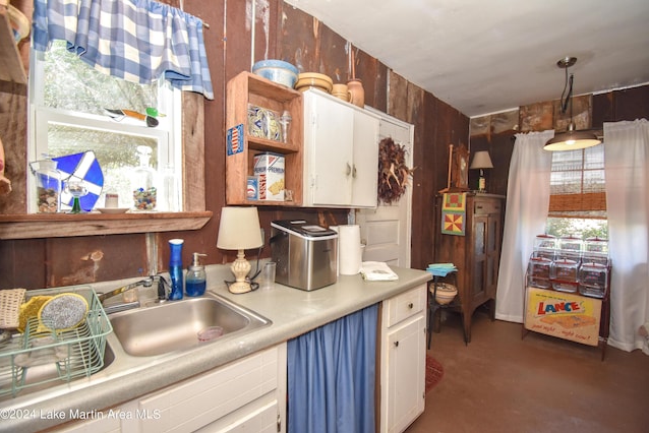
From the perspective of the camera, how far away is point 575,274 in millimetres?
2804

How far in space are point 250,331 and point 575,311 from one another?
3130 mm

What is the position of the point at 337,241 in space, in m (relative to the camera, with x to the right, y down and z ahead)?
(0.07, 0.13, 1.55)

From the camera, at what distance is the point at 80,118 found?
120 cm

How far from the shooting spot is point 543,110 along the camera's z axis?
3.30 m

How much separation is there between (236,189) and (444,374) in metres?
2.11

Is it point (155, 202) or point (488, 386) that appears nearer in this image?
point (155, 202)

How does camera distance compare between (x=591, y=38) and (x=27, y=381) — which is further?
(x=591, y=38)

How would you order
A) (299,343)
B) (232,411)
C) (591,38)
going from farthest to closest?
(591,38), (299,343), (232,411)

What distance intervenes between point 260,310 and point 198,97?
1.01 metres

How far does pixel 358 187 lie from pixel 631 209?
2.79 metres

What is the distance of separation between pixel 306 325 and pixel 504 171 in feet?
11.6

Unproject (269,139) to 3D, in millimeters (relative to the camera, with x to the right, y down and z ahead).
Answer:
(-274, -378, 1463)

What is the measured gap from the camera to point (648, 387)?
215cm

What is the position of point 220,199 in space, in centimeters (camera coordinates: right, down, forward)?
(-53, -8, 150)

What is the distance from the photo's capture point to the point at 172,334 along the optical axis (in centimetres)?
121

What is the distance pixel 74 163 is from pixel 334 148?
45.5 inches

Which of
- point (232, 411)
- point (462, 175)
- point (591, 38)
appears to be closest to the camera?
point (232, 411)

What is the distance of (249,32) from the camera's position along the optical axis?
158 centimetres

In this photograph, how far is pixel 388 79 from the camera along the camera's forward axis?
2536 mm

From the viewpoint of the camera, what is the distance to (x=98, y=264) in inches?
45.6

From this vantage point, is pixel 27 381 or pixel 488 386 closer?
pixel 27 381

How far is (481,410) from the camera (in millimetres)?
1905
